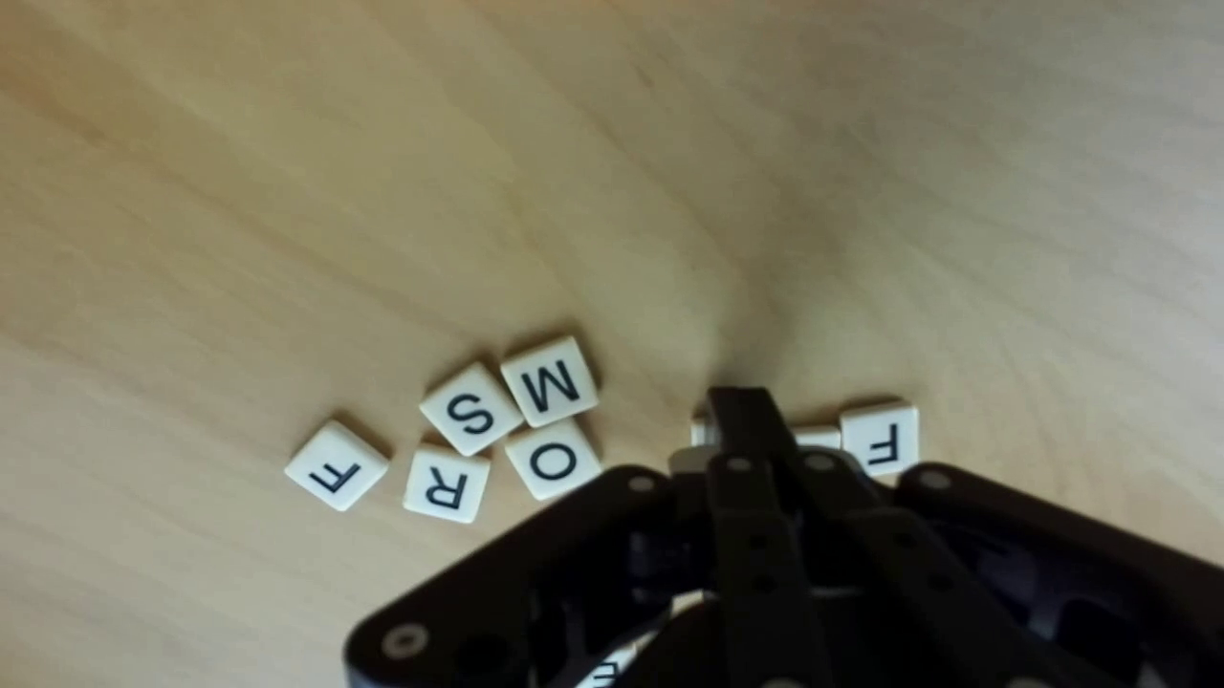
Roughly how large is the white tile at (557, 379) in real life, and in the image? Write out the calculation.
True size ≈ 1.9 cm
Opposite edges: (515, 397), (588, 368)
Apparent size = √((588 - 515)² + (397 - 368)²) = 79 px
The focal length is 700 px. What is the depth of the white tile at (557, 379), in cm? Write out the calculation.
Depth = focal length × true size / apparent size = 700 × 1.9 / 79 = 16.8 cm
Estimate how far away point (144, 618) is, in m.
0.194
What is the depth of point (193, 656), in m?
0.200
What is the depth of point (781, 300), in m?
0.161
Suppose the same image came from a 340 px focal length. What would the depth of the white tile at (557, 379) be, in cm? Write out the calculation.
Depth = focal length × true size / apparent size = 340 × 1.9 / 79 = 8.2 cm
